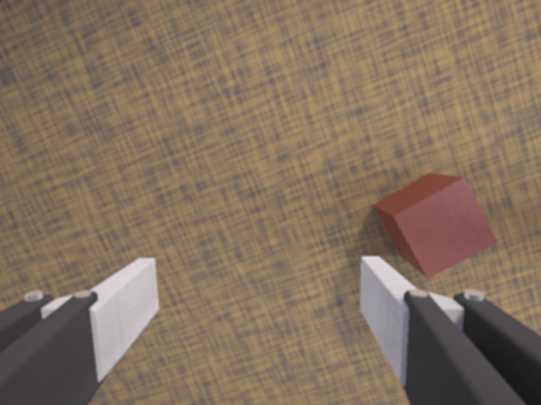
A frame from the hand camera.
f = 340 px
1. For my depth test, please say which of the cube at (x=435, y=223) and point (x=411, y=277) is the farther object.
The farther one is point (x=411, y=277).
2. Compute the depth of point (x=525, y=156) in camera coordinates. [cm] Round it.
27 cm, roughly.
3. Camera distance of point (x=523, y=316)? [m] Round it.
Point (x=523, y=316) sits about 0.29 m away.
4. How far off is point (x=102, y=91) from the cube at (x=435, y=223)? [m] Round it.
0.27 m
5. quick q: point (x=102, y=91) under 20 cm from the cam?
No.
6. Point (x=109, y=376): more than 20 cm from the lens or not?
Yes.
